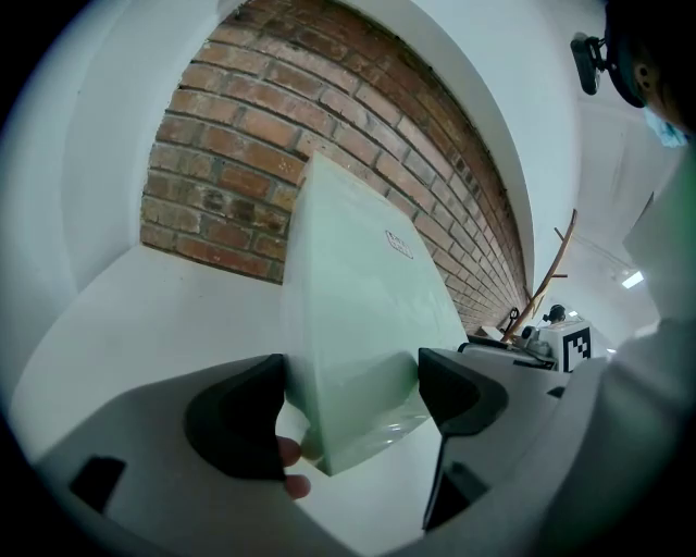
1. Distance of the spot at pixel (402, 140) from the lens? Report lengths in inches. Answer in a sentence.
The z-distance from the camera to the spot at pixel (402, 140) is 12.7 in.
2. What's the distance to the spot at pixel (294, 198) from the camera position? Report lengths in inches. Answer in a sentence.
The depth of the spot at pixel (294, 198) is 12.5 in.
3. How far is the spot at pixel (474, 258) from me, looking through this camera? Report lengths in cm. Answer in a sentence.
Along the camera's viewing axis, the spot at pixel (474, 258) is 67.1 cm out.
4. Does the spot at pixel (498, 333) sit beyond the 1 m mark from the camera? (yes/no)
yes
